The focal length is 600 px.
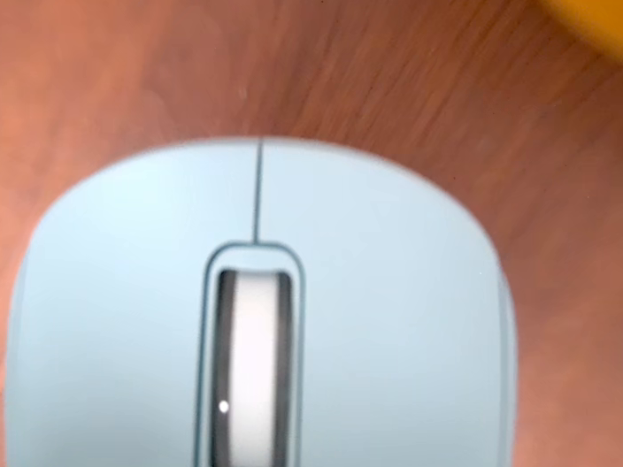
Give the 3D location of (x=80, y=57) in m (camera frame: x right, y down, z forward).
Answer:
(-0.056, -0.040, 0.137)

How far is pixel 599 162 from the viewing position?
0.484 feet

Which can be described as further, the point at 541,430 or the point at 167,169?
the point at 541,430

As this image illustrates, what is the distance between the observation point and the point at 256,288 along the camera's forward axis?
0.215 feet

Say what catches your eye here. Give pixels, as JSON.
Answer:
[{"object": "pale mouse", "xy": [259, 447]}]

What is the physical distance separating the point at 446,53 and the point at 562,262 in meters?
0.056

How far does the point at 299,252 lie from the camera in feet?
0.216

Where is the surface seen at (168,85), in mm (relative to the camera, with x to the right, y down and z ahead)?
(-35, -34, 140)

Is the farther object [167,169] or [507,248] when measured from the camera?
[507,248]

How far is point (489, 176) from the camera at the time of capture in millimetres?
147

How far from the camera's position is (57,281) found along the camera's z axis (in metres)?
0.064

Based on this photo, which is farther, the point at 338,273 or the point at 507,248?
the point at 507,248

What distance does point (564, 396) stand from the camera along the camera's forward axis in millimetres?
161

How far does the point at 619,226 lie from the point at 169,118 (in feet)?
0.369

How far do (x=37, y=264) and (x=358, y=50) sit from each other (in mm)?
97

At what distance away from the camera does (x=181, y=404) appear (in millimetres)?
64

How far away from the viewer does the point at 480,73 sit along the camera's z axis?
14.2cm

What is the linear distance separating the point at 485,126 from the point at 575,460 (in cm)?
8.6
